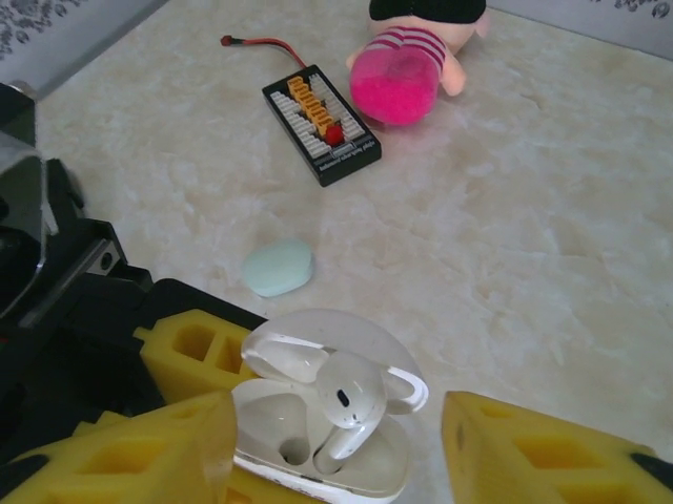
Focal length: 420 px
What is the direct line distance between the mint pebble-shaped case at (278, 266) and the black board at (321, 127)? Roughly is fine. 15 centimetres.
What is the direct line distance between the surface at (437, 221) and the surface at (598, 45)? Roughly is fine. 28 centimetres.
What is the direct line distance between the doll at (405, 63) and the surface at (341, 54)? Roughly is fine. 14 centimetres.
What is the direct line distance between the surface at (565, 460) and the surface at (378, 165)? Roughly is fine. 35 centimetres.
